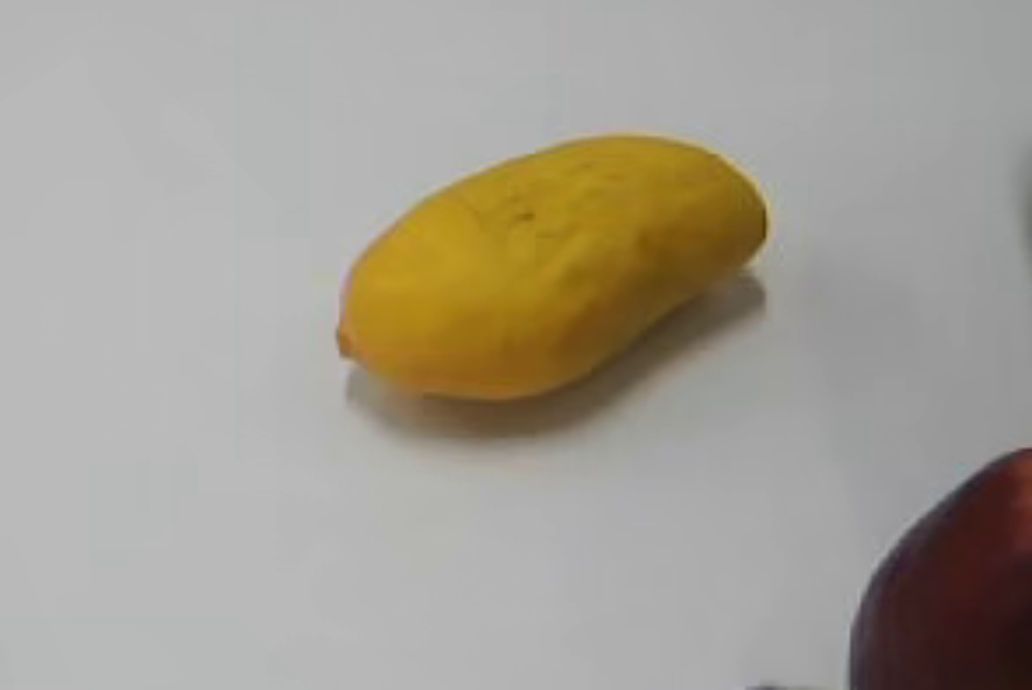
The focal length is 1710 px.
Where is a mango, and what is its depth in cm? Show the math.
Location: (540, 264)
Edge pixels: (375, 374), (710, 151)
Apparent size = sqrt((710 - 375)^2 + (374 - 151)^2) = 402 px
Real size: about 11.3 cm
Distance = focal length * real size / apparent size = 1710 * 11.3 / 402 = 48.1 cm
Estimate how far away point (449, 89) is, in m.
0.566
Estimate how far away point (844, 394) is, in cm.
46.6
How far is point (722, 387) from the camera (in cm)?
47.1
